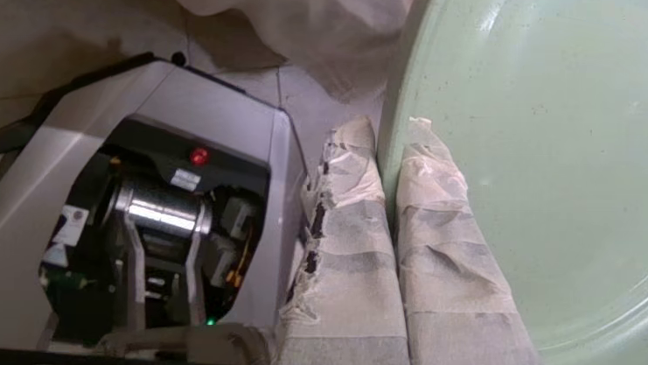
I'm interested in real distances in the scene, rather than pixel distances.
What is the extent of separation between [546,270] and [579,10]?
0.08 m

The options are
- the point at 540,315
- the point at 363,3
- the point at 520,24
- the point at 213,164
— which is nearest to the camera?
the point at 520,24

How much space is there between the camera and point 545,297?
0.581 feet

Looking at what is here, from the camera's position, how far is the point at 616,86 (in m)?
0.16

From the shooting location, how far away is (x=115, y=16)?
1012 millimetres

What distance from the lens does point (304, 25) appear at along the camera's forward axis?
2.324 feet

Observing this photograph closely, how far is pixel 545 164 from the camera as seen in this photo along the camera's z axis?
162mm

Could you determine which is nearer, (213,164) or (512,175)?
(512,175)

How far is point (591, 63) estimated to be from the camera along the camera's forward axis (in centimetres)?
15.5

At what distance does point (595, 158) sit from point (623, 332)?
0.203 ft

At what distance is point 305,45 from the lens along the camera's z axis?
74.9 centimetres

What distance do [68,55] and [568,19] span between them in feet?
3.28

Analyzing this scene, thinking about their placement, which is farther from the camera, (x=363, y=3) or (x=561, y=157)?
(x=363, y=3)

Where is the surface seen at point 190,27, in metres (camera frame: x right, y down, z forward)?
(-0.250, -0.291, 1.072)

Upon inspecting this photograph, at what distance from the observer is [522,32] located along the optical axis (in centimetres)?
14.4

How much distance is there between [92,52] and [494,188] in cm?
99.0

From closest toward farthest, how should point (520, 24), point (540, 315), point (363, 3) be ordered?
point (520, 24) < point (540, 315) < point (363, 3)

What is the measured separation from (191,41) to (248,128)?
0.29 metres

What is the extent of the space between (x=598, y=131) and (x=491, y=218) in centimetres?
4.2

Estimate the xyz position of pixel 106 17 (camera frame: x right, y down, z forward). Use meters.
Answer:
(-0.382, -0.291, 1.005)

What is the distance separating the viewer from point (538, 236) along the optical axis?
0.557 feet

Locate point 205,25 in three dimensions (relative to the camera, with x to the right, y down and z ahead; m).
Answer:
(-0.224, -0.297, 1.080)

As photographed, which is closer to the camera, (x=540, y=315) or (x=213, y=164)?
(x=540, y=315)
